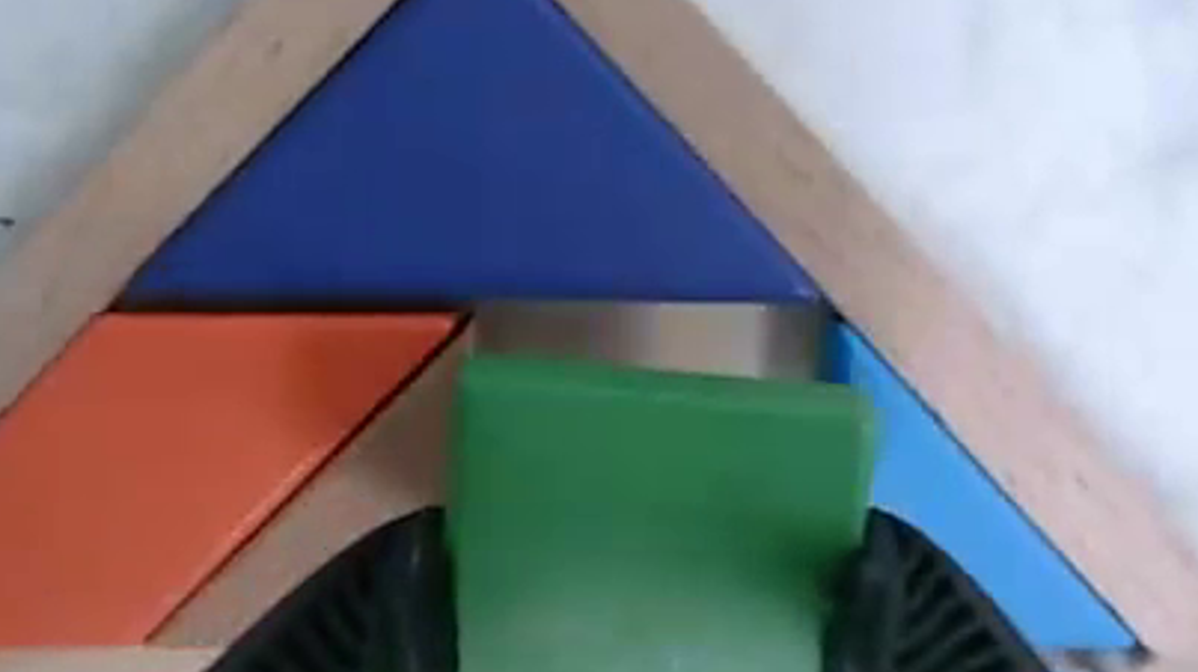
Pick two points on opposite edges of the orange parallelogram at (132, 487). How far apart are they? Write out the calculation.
Actual size ≈ 2.7 cm
Opposite edges: (31, 383), (215, 573)
Size in the image = √((215 − 31)² + (573 − 383)²) = 264 px
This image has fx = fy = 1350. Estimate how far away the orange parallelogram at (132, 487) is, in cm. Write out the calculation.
Depth = focal length × actual size ÷ size in the image = 1350 × 2.7 ÷ 264 = 13.8 cm
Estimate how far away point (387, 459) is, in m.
0.144
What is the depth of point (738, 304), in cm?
14.3
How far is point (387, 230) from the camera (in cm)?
13.9
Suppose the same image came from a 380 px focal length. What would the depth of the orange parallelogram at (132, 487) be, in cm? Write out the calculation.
Depth = focal length × actual size ÷ size in the image = 380 × 2.7 ÷ 264 = 3.9 cm
